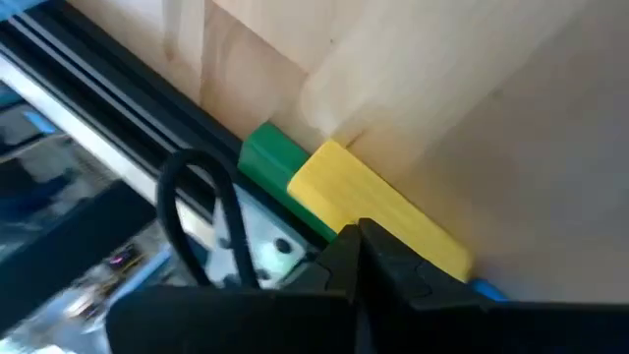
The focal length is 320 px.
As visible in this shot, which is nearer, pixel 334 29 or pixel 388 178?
pixel 334 29

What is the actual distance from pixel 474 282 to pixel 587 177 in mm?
65

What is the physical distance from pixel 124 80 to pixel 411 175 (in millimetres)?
144

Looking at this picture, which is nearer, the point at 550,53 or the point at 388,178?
the point at 550,53

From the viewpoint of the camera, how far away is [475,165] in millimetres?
100

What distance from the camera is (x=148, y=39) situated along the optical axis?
14.9 cm

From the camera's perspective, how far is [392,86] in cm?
9.8

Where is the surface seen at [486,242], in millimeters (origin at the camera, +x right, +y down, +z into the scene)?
(63, 23, 117)

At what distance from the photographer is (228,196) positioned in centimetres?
13.6

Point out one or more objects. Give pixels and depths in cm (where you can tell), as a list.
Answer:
- green block (267, 156): 13.4 cm
- yellow block (378, 212)

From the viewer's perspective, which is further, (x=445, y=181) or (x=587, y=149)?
(x=445, y=181)

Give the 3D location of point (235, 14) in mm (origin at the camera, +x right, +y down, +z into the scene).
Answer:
(-29, -59, 112)

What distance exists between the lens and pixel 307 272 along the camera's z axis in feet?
0.22

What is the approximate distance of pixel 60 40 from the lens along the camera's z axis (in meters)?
0.15

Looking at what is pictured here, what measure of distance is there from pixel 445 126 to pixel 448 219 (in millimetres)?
41

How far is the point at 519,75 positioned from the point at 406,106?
3.1 centimetres

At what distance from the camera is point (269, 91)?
128 mm

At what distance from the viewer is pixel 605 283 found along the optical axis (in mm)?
102
